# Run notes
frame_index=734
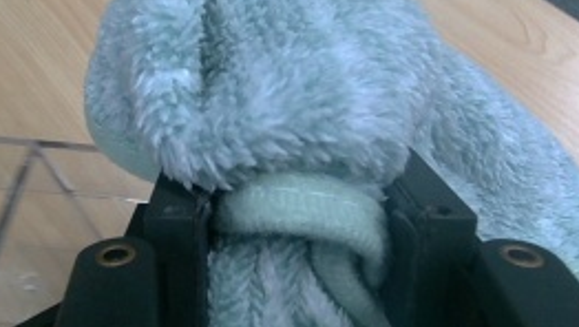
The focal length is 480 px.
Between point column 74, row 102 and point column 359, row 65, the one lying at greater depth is point column 74, row 102.
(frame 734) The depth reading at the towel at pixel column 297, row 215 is 8.2 centimeters.
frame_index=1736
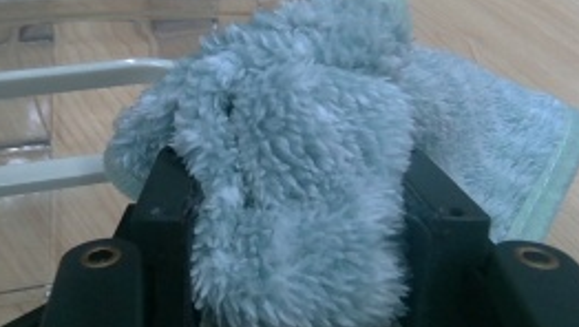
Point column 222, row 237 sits 8.0 centimeters from the camera.
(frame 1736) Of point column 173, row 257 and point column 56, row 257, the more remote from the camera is point column 56, row 257.
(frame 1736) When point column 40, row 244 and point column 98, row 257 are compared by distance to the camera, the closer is point column 98, row 257.
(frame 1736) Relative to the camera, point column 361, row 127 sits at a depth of 8.5 centimeters.
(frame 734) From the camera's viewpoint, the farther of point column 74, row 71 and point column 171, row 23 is point column 74, row 71.
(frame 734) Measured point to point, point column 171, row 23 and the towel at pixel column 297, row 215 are 4.5 centimeters apart.
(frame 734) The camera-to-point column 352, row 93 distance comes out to 8.7 centimeters.
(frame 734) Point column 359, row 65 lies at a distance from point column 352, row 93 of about 0.7 centimeters.
